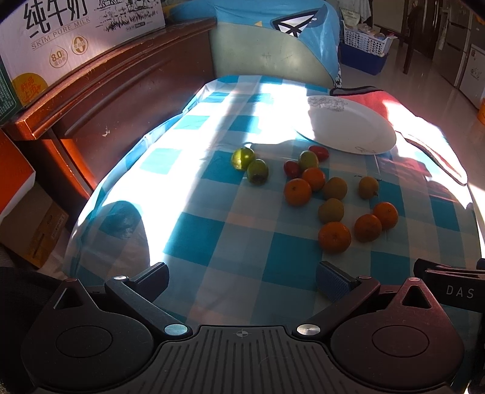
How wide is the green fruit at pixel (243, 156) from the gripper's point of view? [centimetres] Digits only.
3.4
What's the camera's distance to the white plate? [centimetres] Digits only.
36.5
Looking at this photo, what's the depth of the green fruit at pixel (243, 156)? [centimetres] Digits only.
28.7
